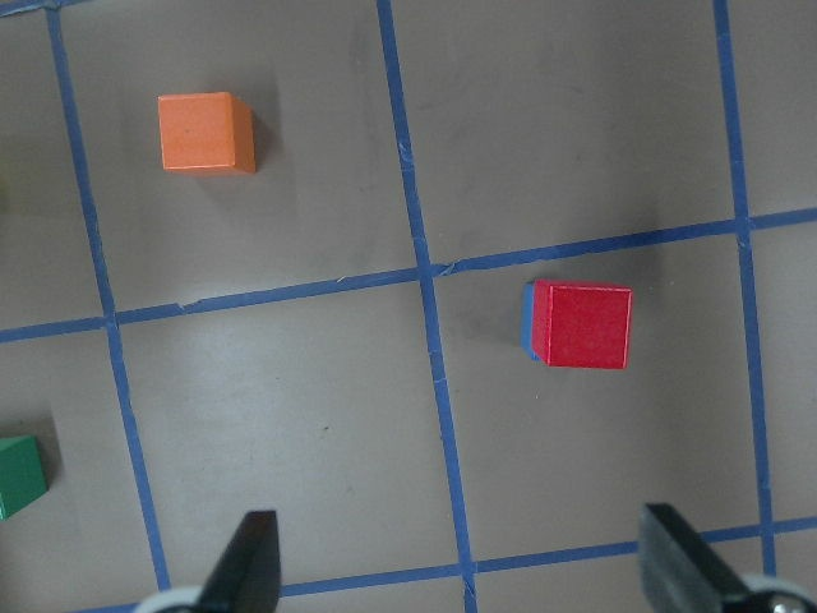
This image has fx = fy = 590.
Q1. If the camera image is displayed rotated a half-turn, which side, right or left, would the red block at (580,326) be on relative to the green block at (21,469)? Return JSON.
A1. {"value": "left"}

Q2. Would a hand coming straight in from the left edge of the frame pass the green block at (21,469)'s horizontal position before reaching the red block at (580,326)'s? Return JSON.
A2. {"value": "yes"}

